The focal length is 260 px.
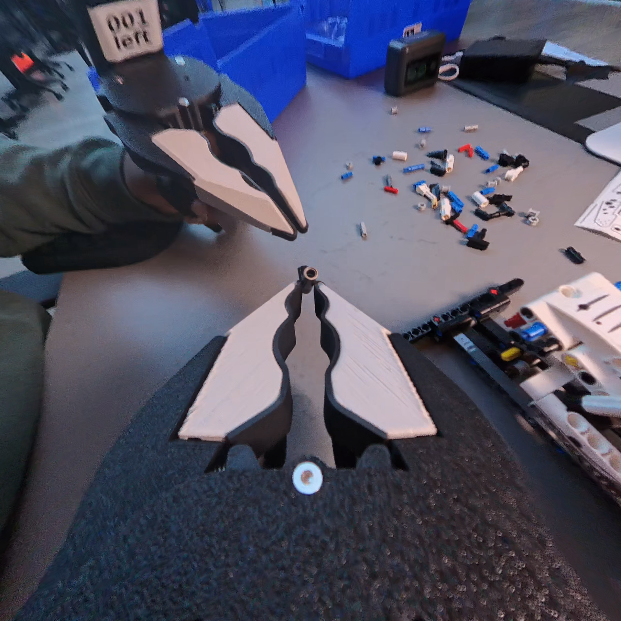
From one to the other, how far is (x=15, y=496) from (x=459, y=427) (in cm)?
25.2

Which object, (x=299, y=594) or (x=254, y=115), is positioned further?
(x=254, y=115)

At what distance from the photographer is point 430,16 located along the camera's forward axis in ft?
1.526

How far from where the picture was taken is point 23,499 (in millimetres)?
165

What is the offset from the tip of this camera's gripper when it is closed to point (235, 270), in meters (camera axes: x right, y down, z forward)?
(-0.072, -0.024, 0.099)

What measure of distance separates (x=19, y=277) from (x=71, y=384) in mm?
321

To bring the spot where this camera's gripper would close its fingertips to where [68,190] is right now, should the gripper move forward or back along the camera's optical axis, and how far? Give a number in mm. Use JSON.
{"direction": "forward", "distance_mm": 92}

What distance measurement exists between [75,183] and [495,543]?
0.356 m

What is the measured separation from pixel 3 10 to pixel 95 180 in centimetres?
494.4

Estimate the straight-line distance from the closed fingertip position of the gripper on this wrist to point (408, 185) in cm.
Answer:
21.4

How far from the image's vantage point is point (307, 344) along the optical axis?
0.653 feet

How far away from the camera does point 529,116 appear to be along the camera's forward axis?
331 mm

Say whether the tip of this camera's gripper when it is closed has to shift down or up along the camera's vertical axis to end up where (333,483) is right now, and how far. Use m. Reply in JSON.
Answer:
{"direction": "down", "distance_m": 0.048}

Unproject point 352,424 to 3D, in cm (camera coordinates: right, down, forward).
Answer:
(1.1, 3.0, 6.8)

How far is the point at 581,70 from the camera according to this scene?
0.377 metres

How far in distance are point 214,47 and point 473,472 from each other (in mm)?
736

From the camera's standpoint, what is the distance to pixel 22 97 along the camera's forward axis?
3083 mm

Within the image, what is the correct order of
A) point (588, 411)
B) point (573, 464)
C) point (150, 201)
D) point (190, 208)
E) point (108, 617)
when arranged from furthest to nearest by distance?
point (150, 201)
point (190, 208)
point (573, 464)
point (588, 411)
point (108, 617)

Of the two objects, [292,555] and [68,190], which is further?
[68,190]

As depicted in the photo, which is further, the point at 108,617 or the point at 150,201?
the point at 150,201

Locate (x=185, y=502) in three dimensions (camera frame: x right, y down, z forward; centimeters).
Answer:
(-2.3, 3.5, 4.8)

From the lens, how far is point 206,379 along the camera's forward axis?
0.078 meters

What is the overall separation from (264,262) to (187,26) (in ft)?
1.705

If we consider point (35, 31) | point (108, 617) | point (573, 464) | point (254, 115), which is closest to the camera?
point (108, 617)

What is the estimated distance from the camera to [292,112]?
43.6cm

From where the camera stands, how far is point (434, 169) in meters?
0.288

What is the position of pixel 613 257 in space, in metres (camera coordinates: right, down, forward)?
(0.237, -0.042, 0.204)
